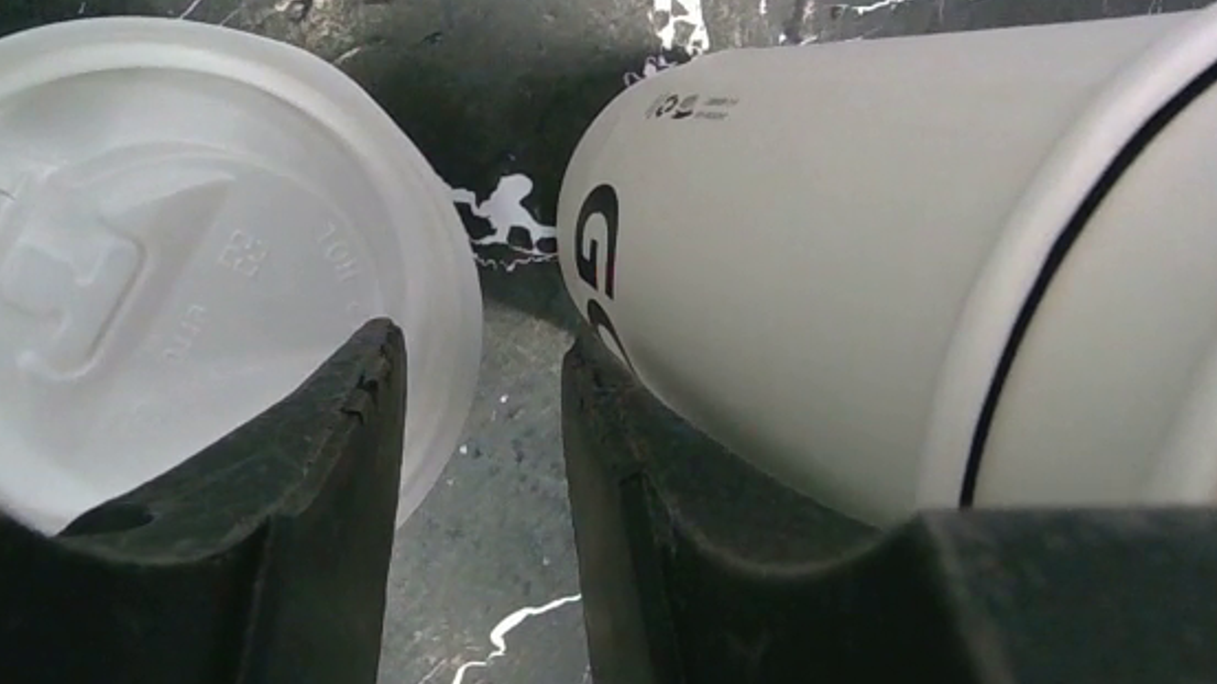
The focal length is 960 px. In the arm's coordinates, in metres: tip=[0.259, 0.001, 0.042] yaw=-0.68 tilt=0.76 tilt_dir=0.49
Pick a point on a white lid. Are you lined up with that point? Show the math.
White lid: at (130, 210)
Going straight down, the gripper lands at: (457, 330)
Error right in the picture ≈ -0.049 m
Error up in the picture ≈ 0.023 m
Picture right, in the arm's axes = (cos(yaw), sin(yaw)) = (cos(-0.68), sin(-0.68)) = (0.778, -0.629)
Picture up, in the arm's axes = (-sin(yaw), cos(yaw)) = (0.629, 0.778)
Move = error right · picture right + error up · picture up = -0.049 · (0.778, -0.629) + 0.023 · (0.629, 0.778) = (-0.024, 0.049) m
Goal = tip + move = (0.259, 0.001) + (-0.024, 0.049) = (0.235, 0.050) m
Distance to move = √((-0.024)² + 0.049²) = 0.055 m
Lined up (within 0.02 m)? 0.055 ≥ 0.02, so no
